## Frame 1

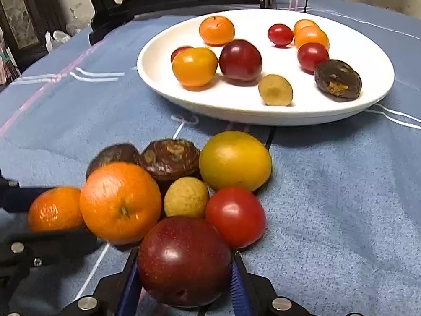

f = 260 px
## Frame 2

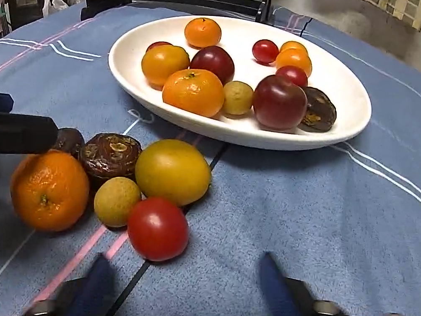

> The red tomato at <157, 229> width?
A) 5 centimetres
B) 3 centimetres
B
